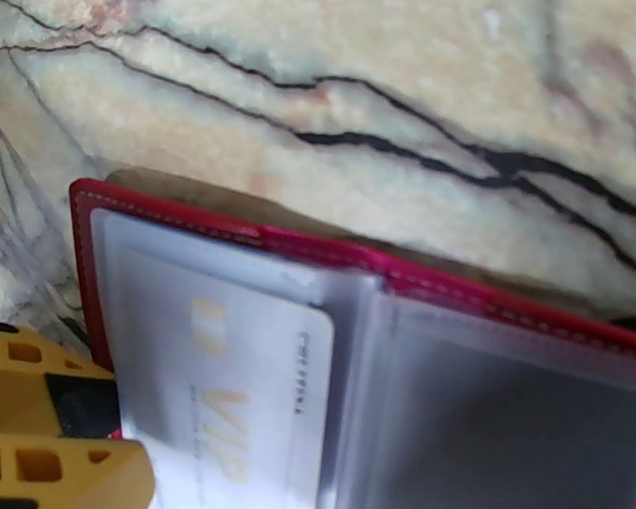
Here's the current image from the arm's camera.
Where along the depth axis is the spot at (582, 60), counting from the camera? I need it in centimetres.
Estimated at 6.9 centimetres.
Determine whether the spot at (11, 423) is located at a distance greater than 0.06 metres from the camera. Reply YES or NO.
YES
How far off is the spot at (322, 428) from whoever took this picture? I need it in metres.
0.101 metres from the camera.
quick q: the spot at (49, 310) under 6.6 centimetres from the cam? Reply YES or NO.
NO
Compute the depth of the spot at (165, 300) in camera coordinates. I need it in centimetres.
11.1 centimetres.
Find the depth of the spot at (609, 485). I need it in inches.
Looks like 3.0 inches.
